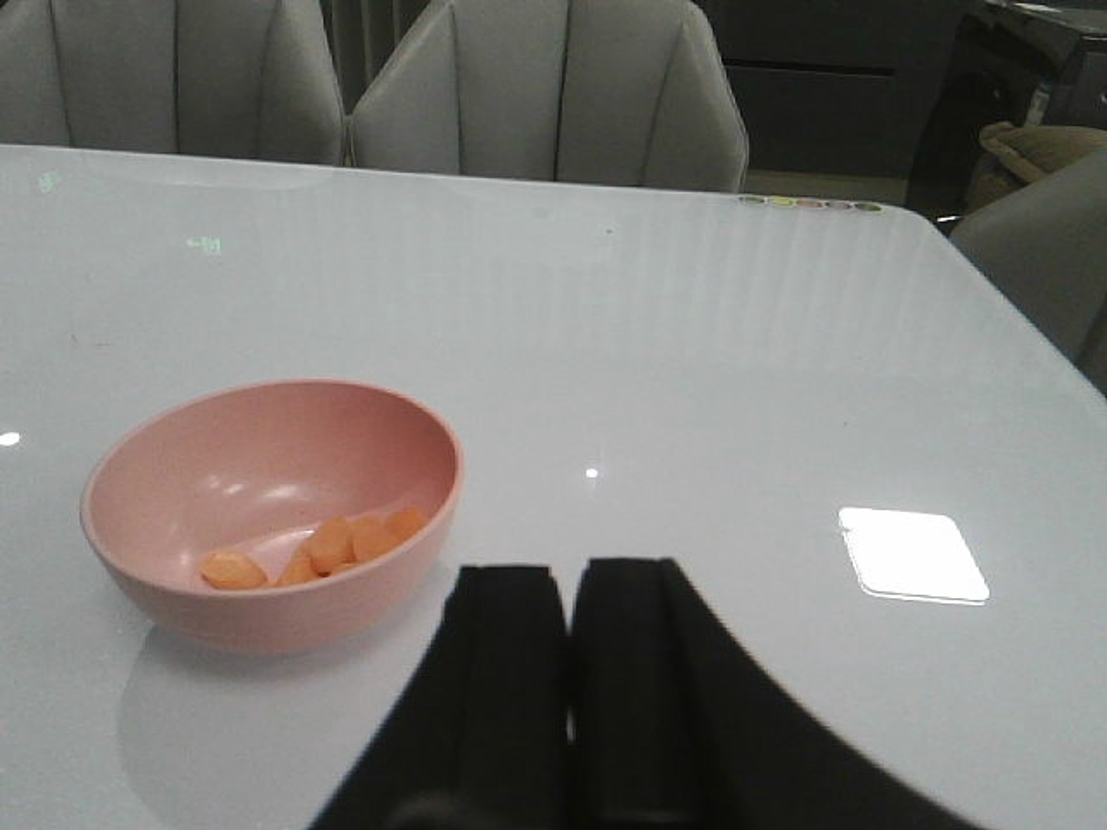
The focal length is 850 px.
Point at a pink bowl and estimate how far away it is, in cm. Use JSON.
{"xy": [244, 467], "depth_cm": 37.0}
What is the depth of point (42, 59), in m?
1.055
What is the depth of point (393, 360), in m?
0.523
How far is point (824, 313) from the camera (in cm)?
61.7
